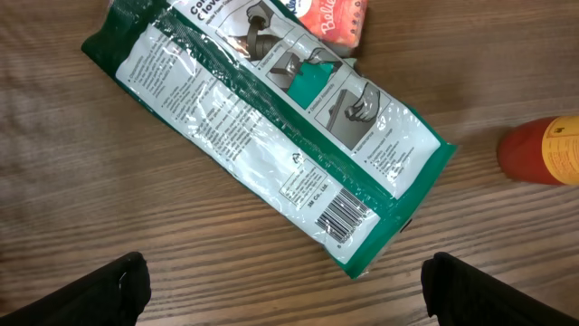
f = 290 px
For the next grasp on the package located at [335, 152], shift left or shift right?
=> Right
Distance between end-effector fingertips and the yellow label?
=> ~26.4 centimeters
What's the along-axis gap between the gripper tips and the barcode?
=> ~11.9 centimeters
